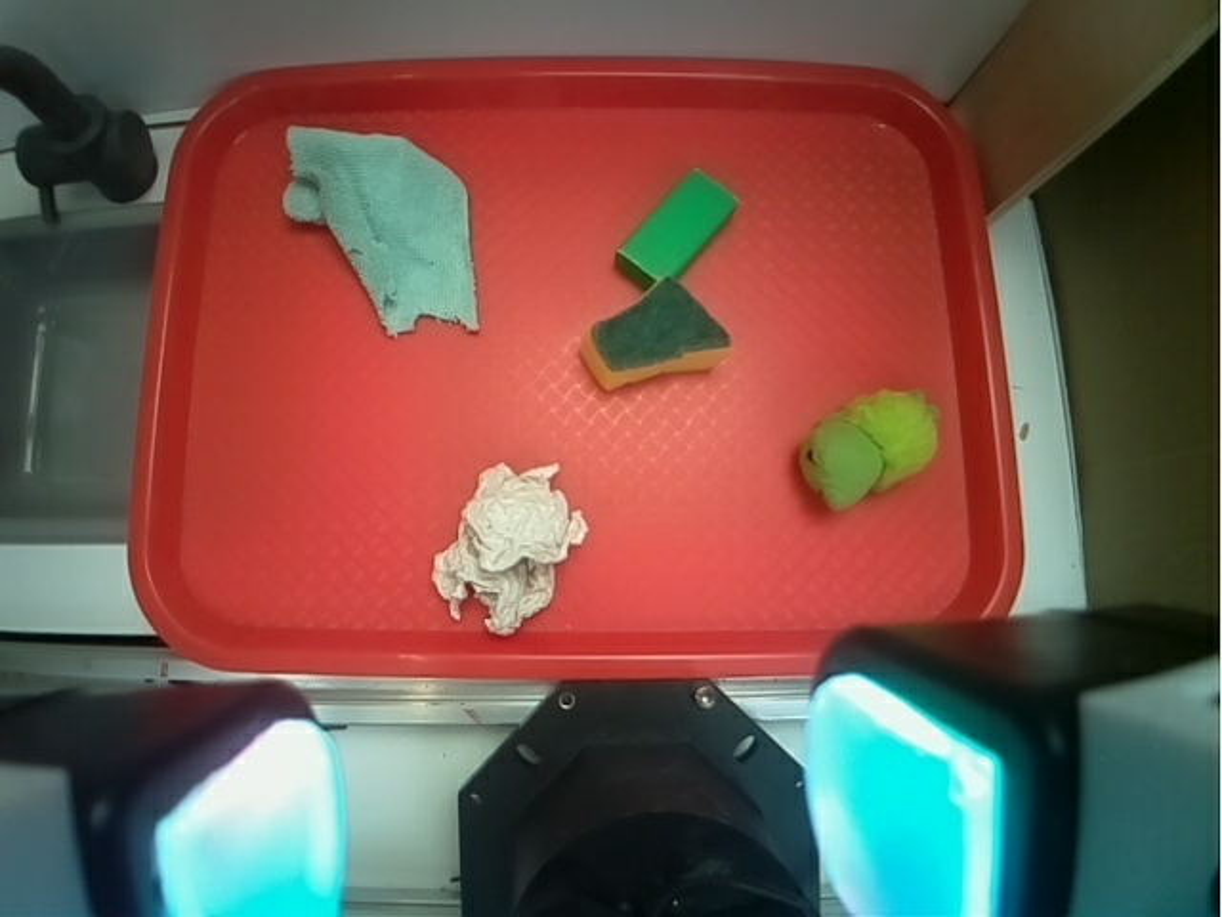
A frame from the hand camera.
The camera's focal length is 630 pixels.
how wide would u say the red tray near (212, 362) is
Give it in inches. 16 in
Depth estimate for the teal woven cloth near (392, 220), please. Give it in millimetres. 305 mm
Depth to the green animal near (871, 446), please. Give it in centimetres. 28 cm
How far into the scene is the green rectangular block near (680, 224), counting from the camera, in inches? 12 in
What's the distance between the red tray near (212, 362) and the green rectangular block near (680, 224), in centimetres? 24 cm
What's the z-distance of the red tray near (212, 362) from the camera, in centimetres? 30 cm
